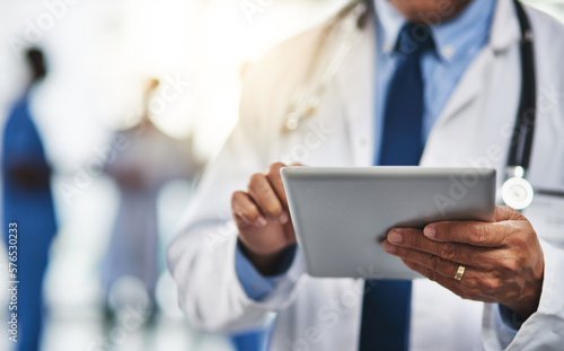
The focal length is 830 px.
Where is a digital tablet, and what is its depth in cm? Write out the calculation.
Location: (376, 210)
Endpoints: (294, 228), (493, 190)
Span in the image = √((493 − 294)² + (228 − 190)²) = 203 px
Actual span ≈ 20.5 cm
Depth = focal length × actual span ÷ span in the image = 830 × 20.5 ÷ 203 = 83.8 cm
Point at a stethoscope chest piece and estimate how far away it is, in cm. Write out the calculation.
Location: (517, 191)
Endpoints: (517, 166), (518, 209)
Span in the image = √((518 − 517)² + (209 − 166)²) = 43 px
Actual span ≈ 5.2 cm
Depth = focal length × actual span ÷ span in the image = 830 × 5.2 ÷ 43 = 100.4 cm
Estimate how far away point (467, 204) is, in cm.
82.0
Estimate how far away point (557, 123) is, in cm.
104.0
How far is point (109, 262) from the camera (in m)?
1.188
